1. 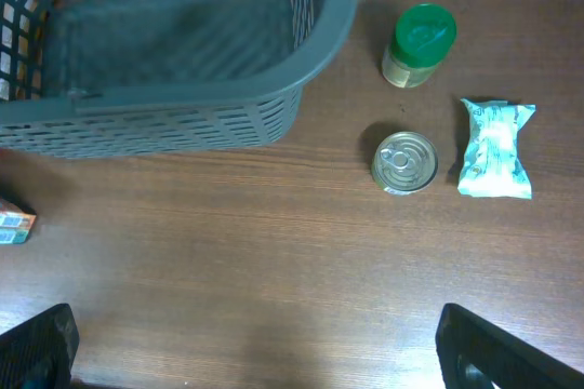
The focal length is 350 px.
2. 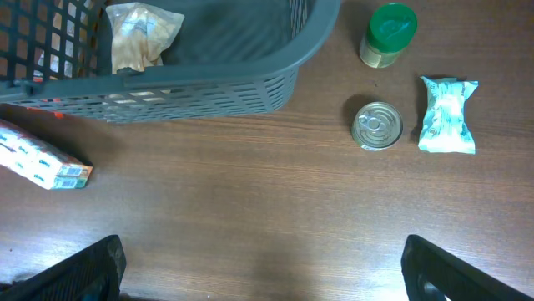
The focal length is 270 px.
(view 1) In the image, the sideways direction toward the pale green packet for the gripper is right.
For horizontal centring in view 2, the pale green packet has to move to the left.
